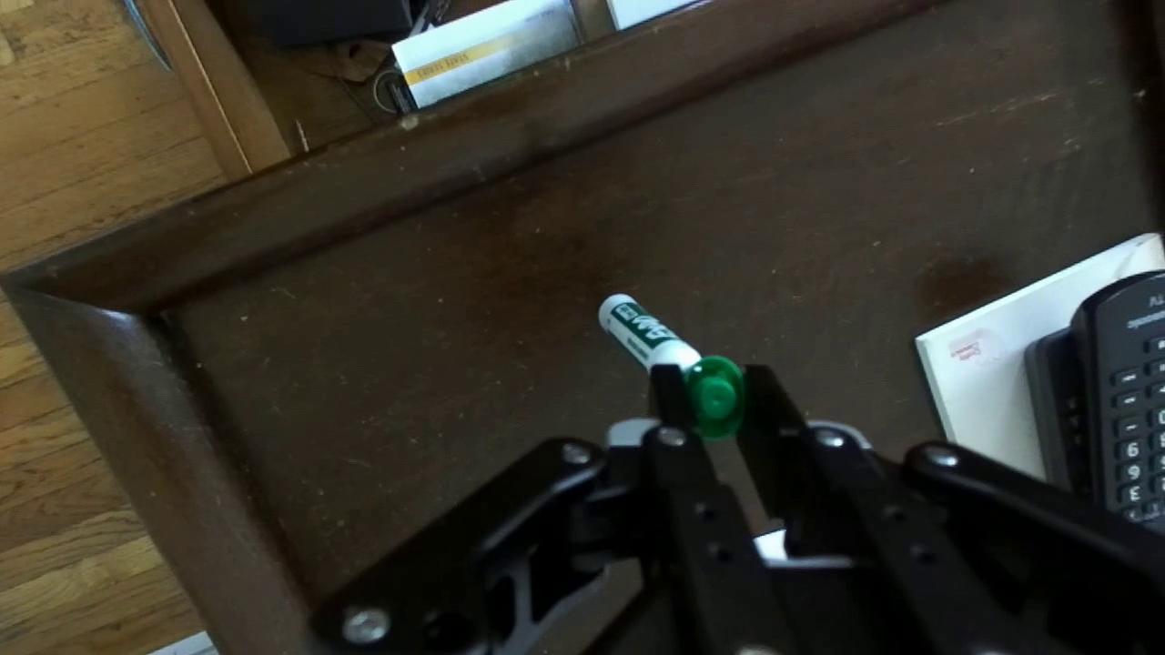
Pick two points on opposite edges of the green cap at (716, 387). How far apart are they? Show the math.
Physical size ≈ 2.0 cm
Opposite edges: (709, 357), (728, 435)
Apparent size = √((728 - 709)² + (435 - 357)²) = 80 px
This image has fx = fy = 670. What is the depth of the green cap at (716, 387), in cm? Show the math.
Depth = focal length · physical size / apparent size = 670 · 2.0 / 80 = 16.8 cm
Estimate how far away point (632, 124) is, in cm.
28.3
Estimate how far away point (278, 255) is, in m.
0.273
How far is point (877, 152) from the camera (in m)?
0.297
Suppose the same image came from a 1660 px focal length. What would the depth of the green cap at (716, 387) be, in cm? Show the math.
Depth = focal length · physical size / apparent size = 1660 · 2.0 / 80 = 41.5 cm
